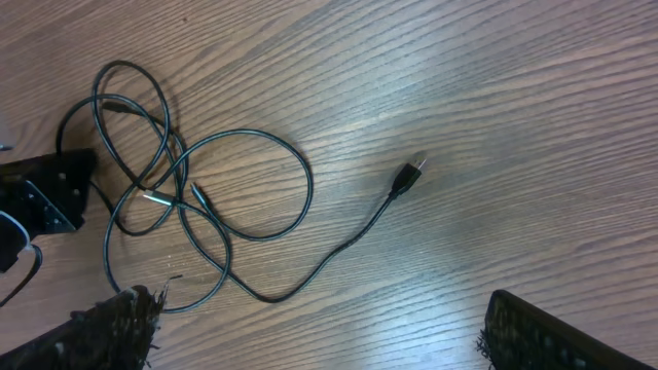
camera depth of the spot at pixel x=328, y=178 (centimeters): 33.9
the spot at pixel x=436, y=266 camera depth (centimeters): 33.2
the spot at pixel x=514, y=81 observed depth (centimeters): 29.1
